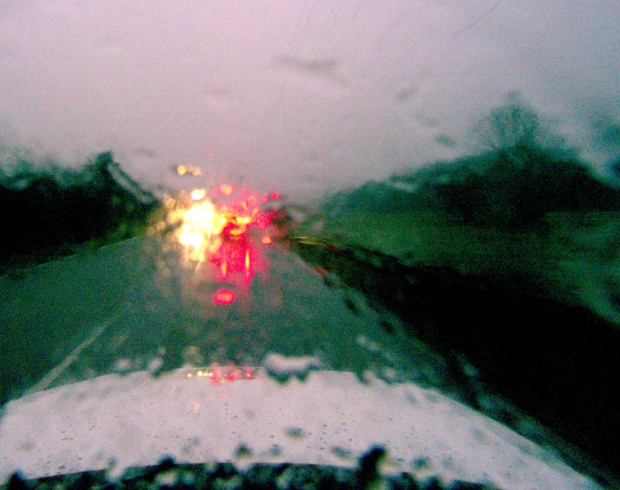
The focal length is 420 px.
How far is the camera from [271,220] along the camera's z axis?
44.5 meters

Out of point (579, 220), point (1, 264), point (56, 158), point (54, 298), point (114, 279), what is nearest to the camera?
point (579, 220)

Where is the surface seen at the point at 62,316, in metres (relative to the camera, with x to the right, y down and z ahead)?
(-3.69, 1.07, 5.73)

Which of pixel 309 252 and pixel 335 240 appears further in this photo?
pixel 309 252

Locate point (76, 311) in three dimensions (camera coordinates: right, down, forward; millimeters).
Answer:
(-3639, 1044, 6003)

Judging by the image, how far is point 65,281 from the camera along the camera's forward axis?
27.6 feet

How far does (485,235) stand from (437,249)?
3.72 ft

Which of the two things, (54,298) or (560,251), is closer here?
(560,251)

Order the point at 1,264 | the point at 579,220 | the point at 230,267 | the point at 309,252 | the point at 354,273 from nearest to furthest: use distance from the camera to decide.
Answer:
the point at 579,220 → the point at 354,273 → the point at 1,264 → the point at 309,252 → the point at 230,267

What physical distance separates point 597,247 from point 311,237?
1213cm

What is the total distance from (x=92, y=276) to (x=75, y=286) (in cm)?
152

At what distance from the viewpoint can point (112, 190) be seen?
3552 centimetres

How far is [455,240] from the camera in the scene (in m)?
6.59

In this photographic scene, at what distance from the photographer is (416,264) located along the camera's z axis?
23.6 ft

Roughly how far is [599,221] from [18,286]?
9.42 meters

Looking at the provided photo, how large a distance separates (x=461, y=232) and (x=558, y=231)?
4.25 ft

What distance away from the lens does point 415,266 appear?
734cm

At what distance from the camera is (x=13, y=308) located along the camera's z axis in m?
6.06

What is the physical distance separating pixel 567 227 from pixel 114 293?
6.78m

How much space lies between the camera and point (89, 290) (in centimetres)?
746

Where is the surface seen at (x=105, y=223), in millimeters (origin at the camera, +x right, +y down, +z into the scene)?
(-16444, -1648, 31057)

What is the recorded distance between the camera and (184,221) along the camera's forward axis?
53115 mm

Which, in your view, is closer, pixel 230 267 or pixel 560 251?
pixel 560 251
